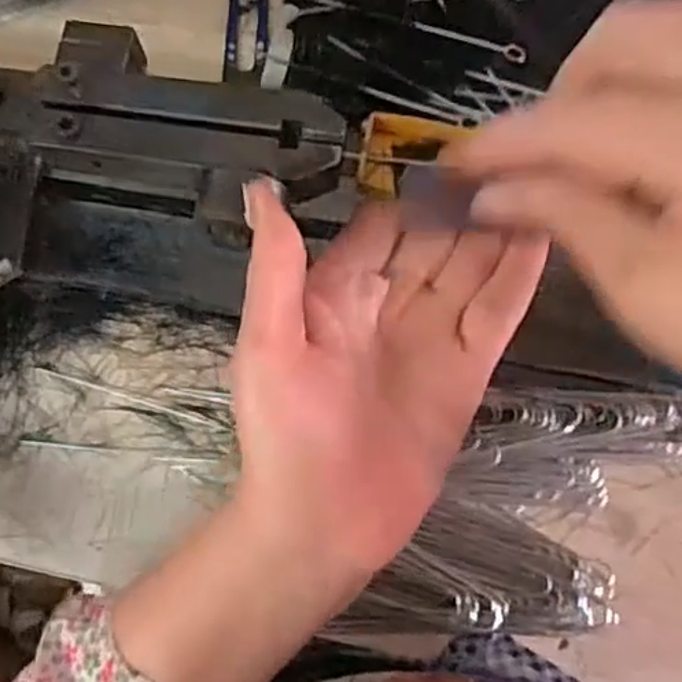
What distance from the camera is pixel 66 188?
39.4 cm

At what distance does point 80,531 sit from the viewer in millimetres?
423

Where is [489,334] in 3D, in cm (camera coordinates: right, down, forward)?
(4.9, -0.2, 29.0)

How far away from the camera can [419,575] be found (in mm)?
406

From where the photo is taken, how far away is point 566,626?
1.355 feet

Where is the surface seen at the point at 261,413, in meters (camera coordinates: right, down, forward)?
(-0.028, 0.024, 0.253)

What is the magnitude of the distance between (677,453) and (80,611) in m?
0.30

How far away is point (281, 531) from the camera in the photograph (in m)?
0.26

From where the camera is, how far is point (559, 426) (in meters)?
0.42

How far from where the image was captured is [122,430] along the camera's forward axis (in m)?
0.43

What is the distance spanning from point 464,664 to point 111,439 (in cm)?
22.1

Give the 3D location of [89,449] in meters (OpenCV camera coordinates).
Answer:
(-0.146, 0.062, 0.431)

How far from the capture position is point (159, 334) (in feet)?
1.43

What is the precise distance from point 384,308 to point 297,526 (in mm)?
83

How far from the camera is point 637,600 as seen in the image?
0.43 meters

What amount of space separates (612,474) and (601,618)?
7.2cm

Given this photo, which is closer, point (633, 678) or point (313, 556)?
point (313, 556)

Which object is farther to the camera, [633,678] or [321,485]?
[633,678]

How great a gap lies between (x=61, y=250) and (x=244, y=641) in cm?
23.2
